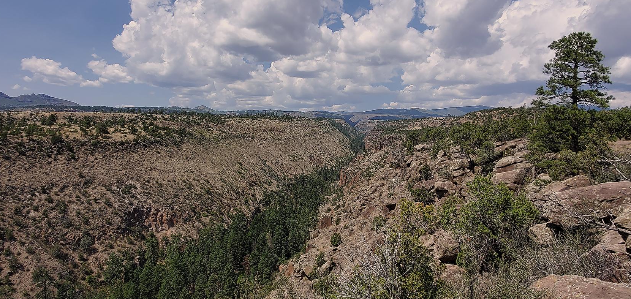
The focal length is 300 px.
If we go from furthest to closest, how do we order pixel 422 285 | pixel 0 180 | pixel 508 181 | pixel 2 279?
1. pixel 0 180
2. pixel 2 279
3. pixel 508 181
4. pixel 422 285

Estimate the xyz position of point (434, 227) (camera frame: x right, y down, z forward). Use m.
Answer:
(7.76, 5.12, 20.27)

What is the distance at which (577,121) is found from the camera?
27078 mm

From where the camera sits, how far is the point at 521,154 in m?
34.4

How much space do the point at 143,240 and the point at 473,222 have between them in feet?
217

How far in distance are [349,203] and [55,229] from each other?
56.6 m

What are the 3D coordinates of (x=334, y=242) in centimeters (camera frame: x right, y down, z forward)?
(267, 1439, 4707)

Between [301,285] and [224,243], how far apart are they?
3298cm

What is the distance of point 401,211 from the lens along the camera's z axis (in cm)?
1539

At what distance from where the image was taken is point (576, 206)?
1575 cm

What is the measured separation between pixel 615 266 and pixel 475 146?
4041 centimetres

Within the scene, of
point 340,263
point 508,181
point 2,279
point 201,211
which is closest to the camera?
point 508,181

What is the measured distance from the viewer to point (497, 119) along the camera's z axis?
253 ft

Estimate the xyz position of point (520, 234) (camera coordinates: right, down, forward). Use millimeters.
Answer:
(11302, 4696, 17180)

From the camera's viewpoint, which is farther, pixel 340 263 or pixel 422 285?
pixel 340 263

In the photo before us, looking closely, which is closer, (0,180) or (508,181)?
(508,181)

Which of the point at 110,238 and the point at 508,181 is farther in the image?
the point at 110,238

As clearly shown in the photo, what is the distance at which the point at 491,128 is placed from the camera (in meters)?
52.5

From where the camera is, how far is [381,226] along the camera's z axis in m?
21.6

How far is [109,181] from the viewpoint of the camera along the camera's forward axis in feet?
220

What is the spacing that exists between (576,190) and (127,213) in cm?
7362

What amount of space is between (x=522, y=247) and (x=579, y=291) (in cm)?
772

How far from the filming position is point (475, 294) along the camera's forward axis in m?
12.3
